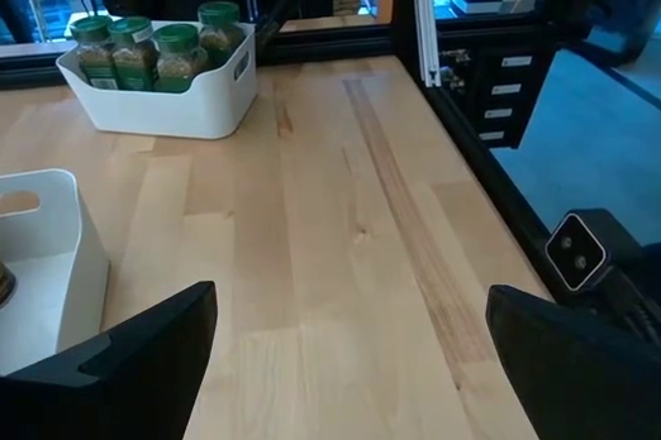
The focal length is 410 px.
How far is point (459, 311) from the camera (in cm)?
29.6
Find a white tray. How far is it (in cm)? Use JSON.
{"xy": [43, 239], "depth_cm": 33.1}
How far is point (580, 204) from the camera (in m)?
1.588
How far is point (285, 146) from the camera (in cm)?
45.2
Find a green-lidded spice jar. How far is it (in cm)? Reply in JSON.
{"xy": [184, 57], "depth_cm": 40.8}
